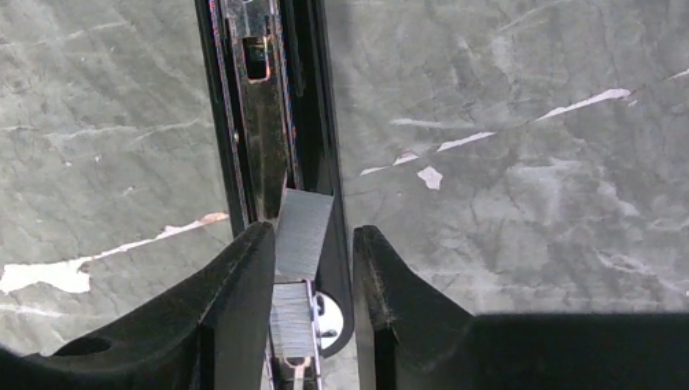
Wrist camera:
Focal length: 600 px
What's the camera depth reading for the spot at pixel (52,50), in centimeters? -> 16.2
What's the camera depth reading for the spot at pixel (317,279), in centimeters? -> 17.1
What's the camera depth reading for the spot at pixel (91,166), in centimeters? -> 18.1
